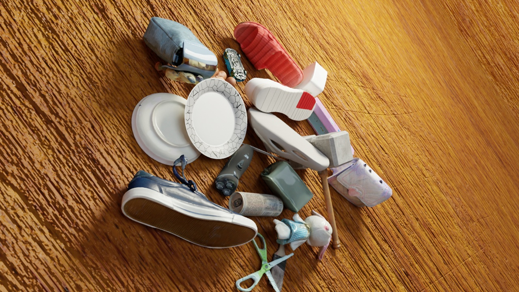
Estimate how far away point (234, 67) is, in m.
1.01
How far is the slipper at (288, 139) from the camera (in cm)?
95.7
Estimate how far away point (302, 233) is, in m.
0.86
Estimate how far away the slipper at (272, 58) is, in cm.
107.3
